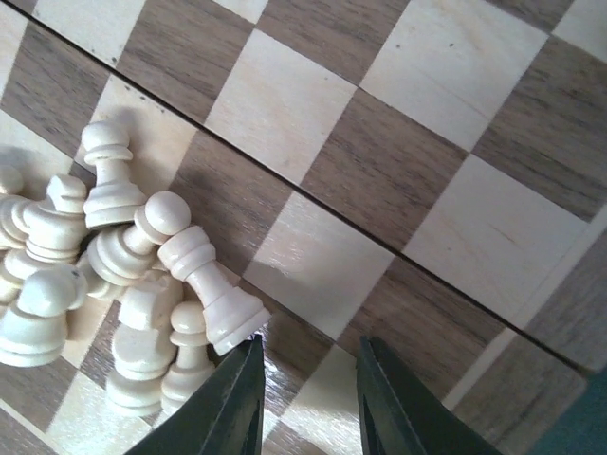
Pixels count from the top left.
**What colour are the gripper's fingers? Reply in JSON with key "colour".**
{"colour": "black"}

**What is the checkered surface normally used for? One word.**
Chess

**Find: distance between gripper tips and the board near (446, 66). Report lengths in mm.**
about 78 mm

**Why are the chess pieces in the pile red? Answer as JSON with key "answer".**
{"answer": "They aren't red; the chess pieces in the pile are cream-white."}

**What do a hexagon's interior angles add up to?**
A hexagon's interior angles add up to 720 degrees.

